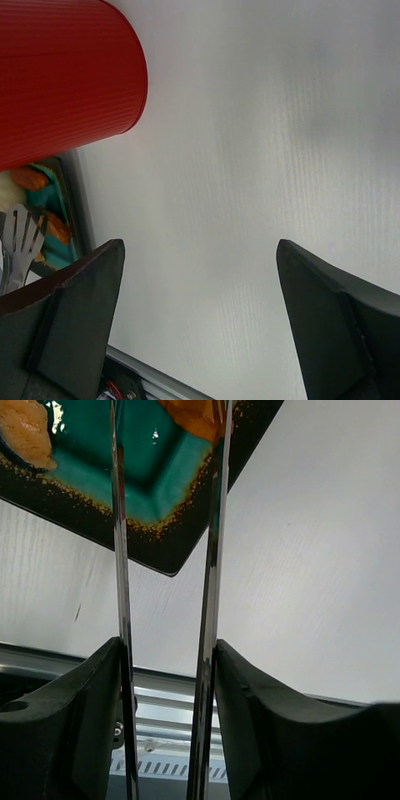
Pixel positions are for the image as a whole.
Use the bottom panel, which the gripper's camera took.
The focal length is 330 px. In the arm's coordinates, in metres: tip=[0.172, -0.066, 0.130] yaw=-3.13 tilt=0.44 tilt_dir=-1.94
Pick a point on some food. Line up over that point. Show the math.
Food: at (23, 429)
Spot straight below the gripper: (147, 569)
Error right in the picture: about -0.071 m
Error up in the picture: about 0.090 m
Picture right, in the arm's axes = (cos(yaw), sin(yaw)) = (cos(-3.13), sin(-3.13)) = (-1.000, -0.012)
Picture up, in the arm's axes = (-sin(yaw), cos(yaw)) = (0.012, -1.000)
Move = error right * picture right + error up * picture up = -0.071 * (-1.000, -0.012) + 0.090 * (0.012, -1.000) = (0.072, -0.089) m
New position = tip + move = (0.172, -0.066) + (0.072, -0.089) = (0.244, -0.155) m
Length of the move = sqrt(0.072^2 + (-0.089)^2) = 0.114 m
Already lined up (within 0.02 m)? 0.114 >= 0.02, so no
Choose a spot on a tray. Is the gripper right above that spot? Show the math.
Tray: at (147, 484)
Spot straight below the gripper: (147, 569)
Error right in the picture: about 0.003 m
Error up in the picture: about 0.057 m
Picture right, in the arm's axes = (cos(yaw), sin(yaw)) = (cos(-3.13), sin(-3.13)) = (-1.000, -0.012)
Picture up, in the arm's axes = (-sin(yaw), cos(yaw)) = (0.012, -1.000)
Move = error right * picture right + error up * picture up = 0.003 * (-1.000, -0.012) + 0.057 * (0.012, -1.000) = (-0.002, -0.057) m
New position = tip + move = (0.172, -0.066) + (-0.002, -0.057) = (0.170, -0.123) m
Length of the move = sqrt((-0.002)^2 + (-0.057)^2) = 0.057 m
Lined up (within 0.02 m)? 0.057 >= 0.02, so no
